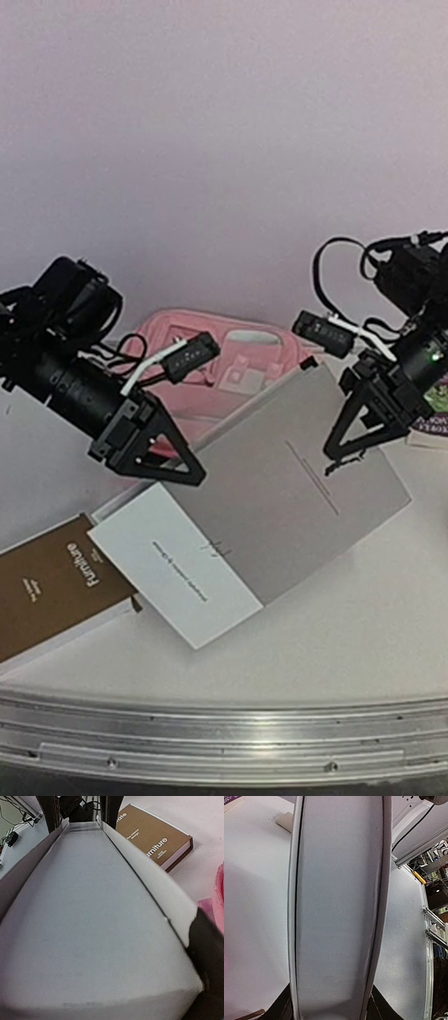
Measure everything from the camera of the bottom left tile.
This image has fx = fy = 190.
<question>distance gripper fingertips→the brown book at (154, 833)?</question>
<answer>My estimate: 39 cm.</answer>
